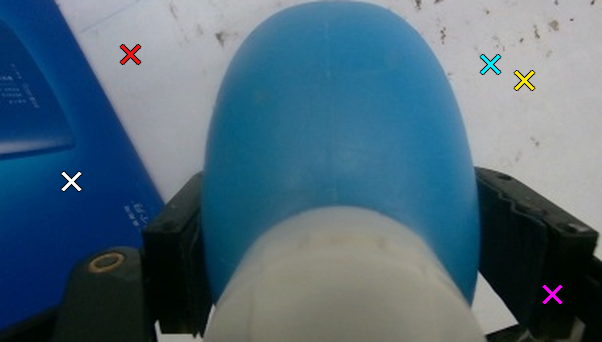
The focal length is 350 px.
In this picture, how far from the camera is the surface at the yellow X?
20.1 cm.
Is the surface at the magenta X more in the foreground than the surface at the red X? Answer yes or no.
Yes.
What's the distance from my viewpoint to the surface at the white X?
17.3 cm.
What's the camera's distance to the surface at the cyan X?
20.0 cm.
